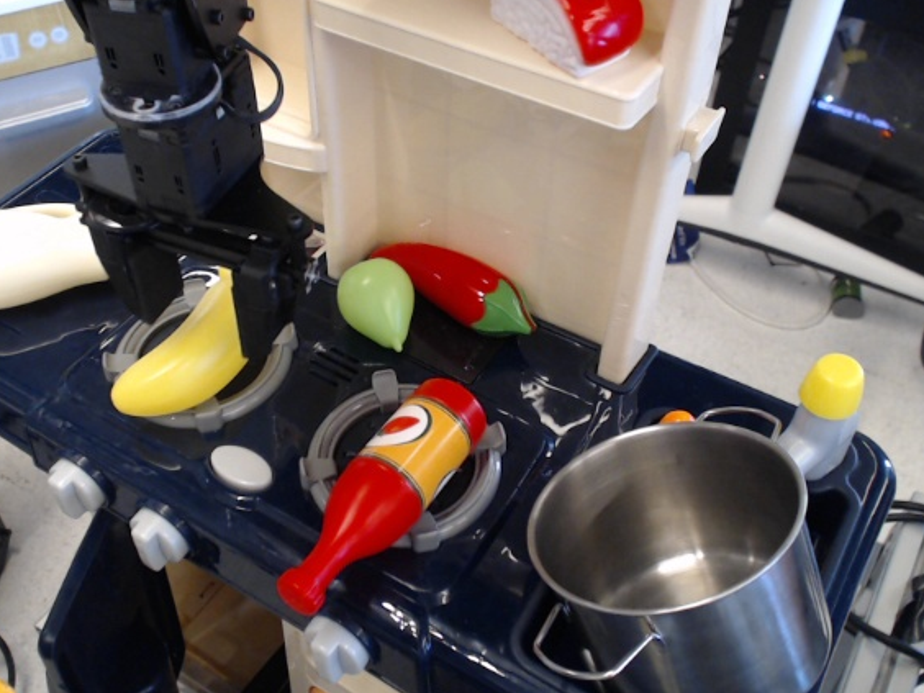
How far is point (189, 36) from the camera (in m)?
0.312
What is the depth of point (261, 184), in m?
0.363
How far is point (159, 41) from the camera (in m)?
0.304
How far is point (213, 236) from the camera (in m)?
0.371
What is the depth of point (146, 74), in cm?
31.4
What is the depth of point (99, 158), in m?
0.376
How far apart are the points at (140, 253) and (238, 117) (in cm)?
7.3
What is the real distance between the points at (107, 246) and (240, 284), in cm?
5.8
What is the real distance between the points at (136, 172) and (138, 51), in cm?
5.1
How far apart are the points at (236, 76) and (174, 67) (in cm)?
3.8
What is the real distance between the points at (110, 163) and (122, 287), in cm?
5.0
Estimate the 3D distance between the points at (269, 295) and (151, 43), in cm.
9.8
